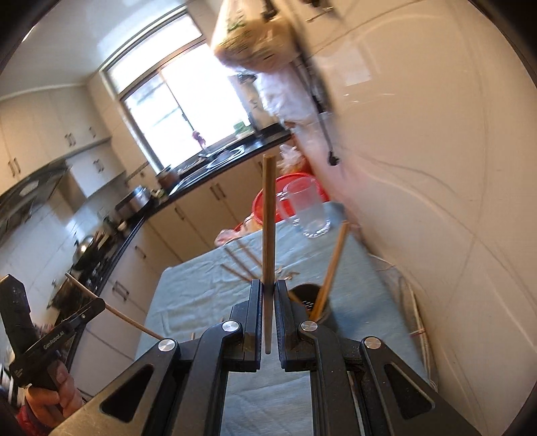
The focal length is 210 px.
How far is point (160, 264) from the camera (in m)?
1.64
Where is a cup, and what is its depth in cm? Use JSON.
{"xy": [301, 193], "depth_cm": 48.9}
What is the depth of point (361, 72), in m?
0.26
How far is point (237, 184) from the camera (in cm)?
157.6
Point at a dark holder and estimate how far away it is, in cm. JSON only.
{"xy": [306, 292], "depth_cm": 33.7}
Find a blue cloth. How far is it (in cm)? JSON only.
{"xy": [196, 292], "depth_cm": 59.7}
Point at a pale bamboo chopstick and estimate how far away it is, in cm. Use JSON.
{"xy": [327, 285], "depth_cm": 27.9}
